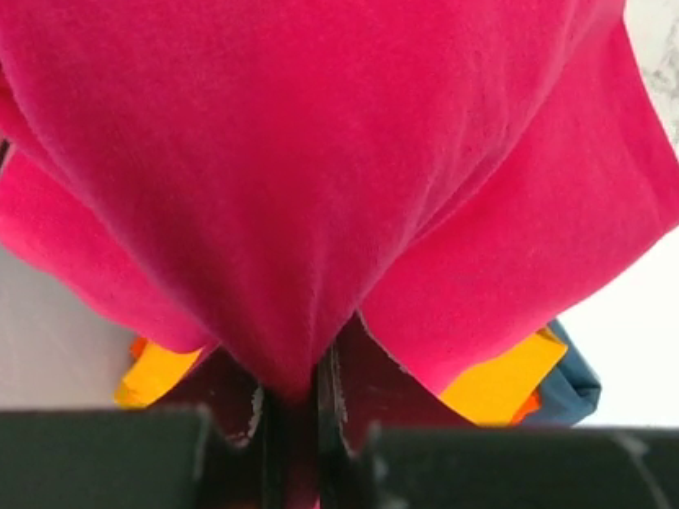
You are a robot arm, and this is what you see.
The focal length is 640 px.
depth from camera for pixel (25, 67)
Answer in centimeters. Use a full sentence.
The depth of pixel (25, 67) is 8cm.
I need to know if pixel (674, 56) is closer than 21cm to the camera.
no
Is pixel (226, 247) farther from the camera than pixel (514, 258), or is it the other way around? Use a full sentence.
Of the pair pixel (226, 247) and pixel (514, 258), the one farther out is pixel (514, 258).
